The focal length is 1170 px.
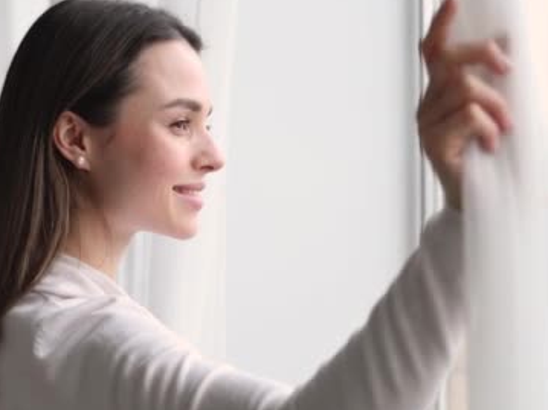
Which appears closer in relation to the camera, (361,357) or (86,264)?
(361,357)

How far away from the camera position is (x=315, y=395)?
2.66 feet

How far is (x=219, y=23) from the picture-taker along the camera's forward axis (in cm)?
199

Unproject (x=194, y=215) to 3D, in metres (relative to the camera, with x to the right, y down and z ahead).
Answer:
(-0.09, 0.01, 1.28)

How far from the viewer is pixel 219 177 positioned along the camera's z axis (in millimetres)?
2082

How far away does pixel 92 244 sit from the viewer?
49.9 inches

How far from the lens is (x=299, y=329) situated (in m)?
2.69

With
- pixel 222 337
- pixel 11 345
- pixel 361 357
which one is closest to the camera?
pixel 361 357

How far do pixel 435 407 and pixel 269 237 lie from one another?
1.73 feet

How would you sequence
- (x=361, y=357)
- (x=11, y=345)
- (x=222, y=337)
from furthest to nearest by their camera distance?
(x=222, y=337) → (x=11, y=345) → (x=361, y=357)

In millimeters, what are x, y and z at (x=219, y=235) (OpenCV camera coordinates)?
(-96, 54, 2056)

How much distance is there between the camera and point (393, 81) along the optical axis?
2.64 meters

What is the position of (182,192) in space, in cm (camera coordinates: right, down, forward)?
(-10, -1, 128)

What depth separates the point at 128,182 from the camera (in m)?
1.26

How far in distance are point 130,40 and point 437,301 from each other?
0.60 metres

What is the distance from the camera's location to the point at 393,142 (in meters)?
2.63

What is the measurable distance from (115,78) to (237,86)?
1400 millimetres

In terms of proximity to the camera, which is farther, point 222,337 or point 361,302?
point 361,302

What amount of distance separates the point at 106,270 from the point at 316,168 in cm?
139

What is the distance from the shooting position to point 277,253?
2.69 m

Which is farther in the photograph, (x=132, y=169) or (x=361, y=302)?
(x=361, y=302)

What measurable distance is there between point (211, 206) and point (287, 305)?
0.71m

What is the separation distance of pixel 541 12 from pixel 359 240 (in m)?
1.79
